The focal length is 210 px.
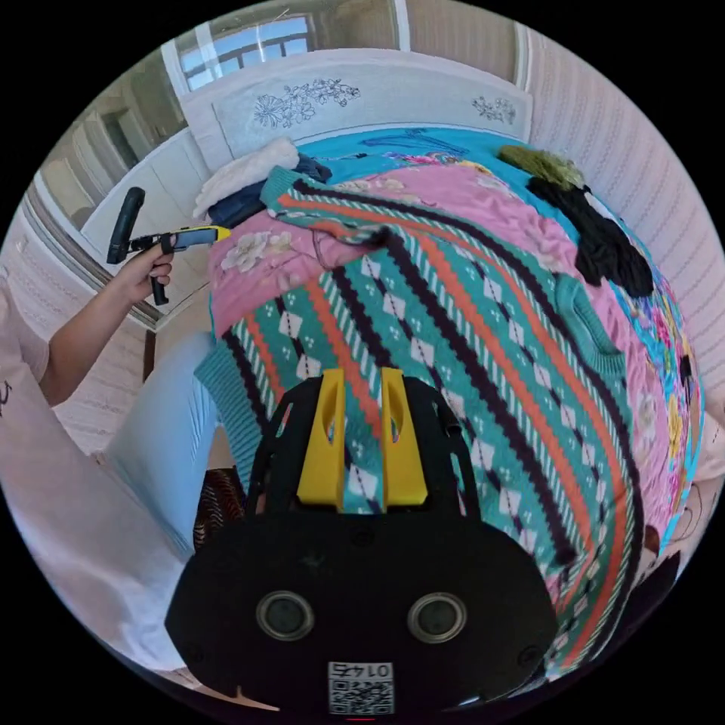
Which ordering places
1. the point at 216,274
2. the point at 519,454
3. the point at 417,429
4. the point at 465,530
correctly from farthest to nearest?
1. the point at 216,274
2. the point at 519,454
3. the point at 417,429
4. the point at 465,530

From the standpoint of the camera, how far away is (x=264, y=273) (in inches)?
12.98

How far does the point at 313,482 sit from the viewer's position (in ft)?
0.206

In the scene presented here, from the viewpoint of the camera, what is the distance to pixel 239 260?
35.7 centimetres

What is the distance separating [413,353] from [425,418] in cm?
17.6

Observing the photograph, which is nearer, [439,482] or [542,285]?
[439,482]

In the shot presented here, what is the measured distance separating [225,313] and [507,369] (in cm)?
45.1

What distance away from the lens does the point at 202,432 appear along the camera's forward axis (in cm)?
31.5

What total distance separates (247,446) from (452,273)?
374 millimetres

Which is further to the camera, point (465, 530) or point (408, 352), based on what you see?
point (408, 352)

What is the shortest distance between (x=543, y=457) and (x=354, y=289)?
0.337 metres

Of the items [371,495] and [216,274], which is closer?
[371,495]

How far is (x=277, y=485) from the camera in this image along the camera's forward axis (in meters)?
0.061

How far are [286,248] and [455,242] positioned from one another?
0.302 m

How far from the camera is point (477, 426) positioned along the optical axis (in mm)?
223

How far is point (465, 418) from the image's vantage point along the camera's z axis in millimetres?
226

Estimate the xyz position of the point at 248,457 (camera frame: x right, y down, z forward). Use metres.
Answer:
(-0.151, 0.113, 0.239)

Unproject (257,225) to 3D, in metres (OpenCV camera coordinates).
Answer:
(-0.249, -0.337, 0.391)

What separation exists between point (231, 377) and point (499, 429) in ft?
1.189

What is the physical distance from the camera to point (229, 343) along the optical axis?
0.922ft

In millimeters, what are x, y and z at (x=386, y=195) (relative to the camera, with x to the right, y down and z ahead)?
(51, -397, 387)

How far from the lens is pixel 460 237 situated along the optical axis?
303 mm

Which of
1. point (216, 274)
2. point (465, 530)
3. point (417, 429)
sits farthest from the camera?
point (216, 274)
